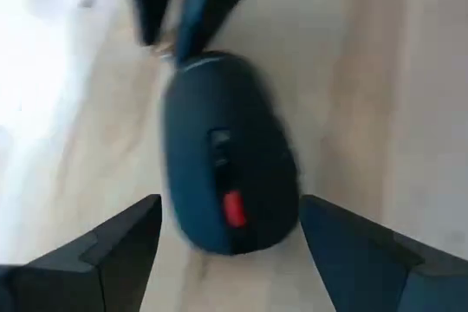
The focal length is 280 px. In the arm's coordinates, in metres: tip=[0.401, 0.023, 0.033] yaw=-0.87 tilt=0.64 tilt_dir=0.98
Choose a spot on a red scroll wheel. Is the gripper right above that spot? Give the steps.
Red scroll wheel: at (233, 208)
Spot straight below the gripper: (233, 209)
Gap right in the image: about 0.000 m
Gap up in the image: about 0.000 m
Image right, in the arm's axes = (cos(yaw), sin(yaw)) = (cos(-0.87), sin(-0.87)) = (0.645, -0.764)
Image up, in the arm's axes = (-sin(yaw), cos(yaw)) = (0.764, 0.645)
Move = gap right * image right + gap up * image up = 0.000 * (0.645, -0.764) + 0.000 * (0.764, 0.645) = (0.000, 0.000) m
Goal = tip + move = (0.401, 0.023) + (0.000, 0.000) = (0.401, 0.023) m
Length of the move = sqrt(0.000^2 + 0.000^2) = 0.000 m
Lined up (within 0.02 m)? 0.000 < 0.02, so yes
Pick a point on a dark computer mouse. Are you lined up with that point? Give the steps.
Dark computer mouse: at (227, 156)
Spot straight below the gripper: (233, 209)
Gap right in the image: about -0.001 m
Gap up in the image: about 0.022 m
Image right, in the arm's axes = (cos(yaw), sin(yaw)) = (cos(-0.87), sin(-0.87)) = (0.645, -0.764)
Image up, in the arm's axes = (-sin(yaw), cos(yaw)) = (0.764, 0.645)
Move = gap right * image right + gap up * image up = -0.001 * (0.645, -0.764) + 0.022 * (0.764, 0.645) = (0.016, 0.015) m
Goal = tip + move = (0.401, 0.023) + (0.016, 0.015) = (0.417, 0.038) m
Length of the move = sqrt(0.016^2 + 0.015^2) = 0.022 m
Lined up (within 0.02 m)? 0.022 >= 0.02, so no
